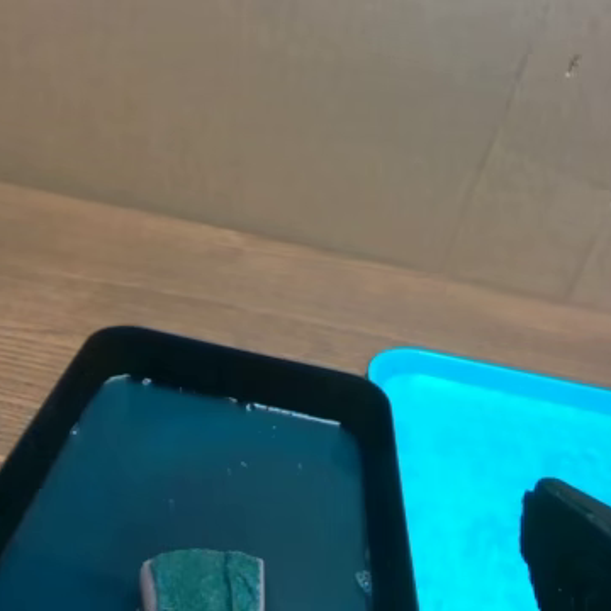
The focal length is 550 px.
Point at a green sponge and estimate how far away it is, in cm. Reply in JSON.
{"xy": [194, 579], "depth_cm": 22.4}
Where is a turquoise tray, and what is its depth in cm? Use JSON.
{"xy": [503, 426], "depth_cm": 39.8}
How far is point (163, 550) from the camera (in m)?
0.261
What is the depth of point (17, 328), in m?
0.393
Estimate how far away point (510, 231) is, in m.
0.587
